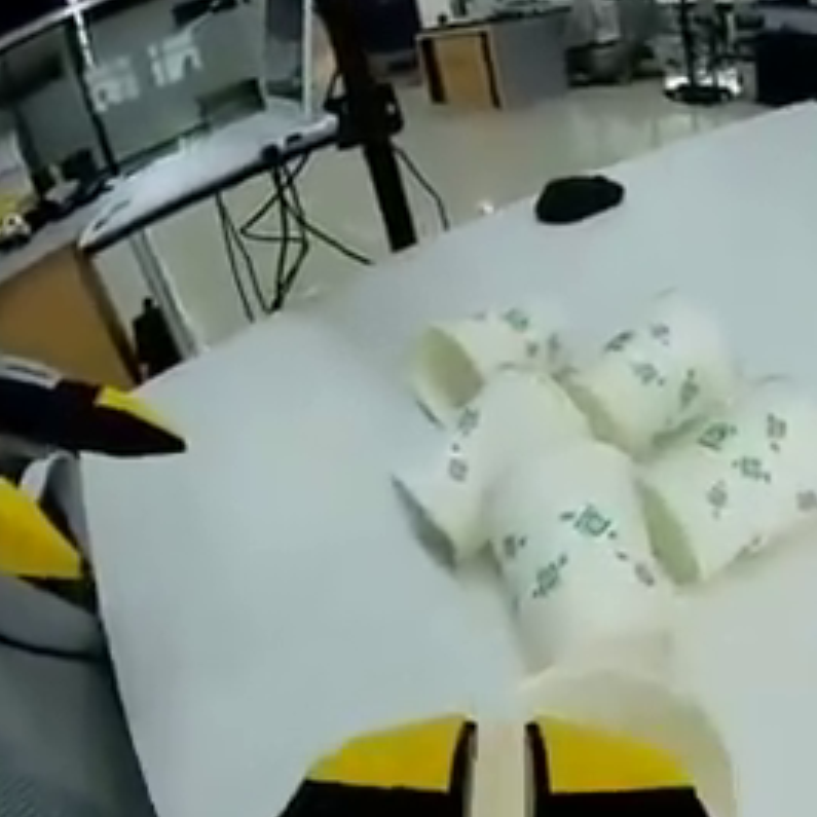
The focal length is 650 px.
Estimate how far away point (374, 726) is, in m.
0.251
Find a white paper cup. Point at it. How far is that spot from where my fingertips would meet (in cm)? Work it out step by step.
Where the fingertips would meet: at (549, 662), depth ≈ 12.8 cm
White paper cup: at (522, 417), depth ≈ 30.2 cm
Ahead = object depth − fingertip depth = 30.2 − 12.8 = 17.4 cm
Right of the fingertips ≈ 0.2 cm
Down from the fingertips ≈ -4.6 cm
Distance = √(ahead² + right² + down²) = √(17.4² + 0.2² + (-4.6)²) = 18.0 cm
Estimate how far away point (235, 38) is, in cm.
491.4
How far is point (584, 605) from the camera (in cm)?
22.6
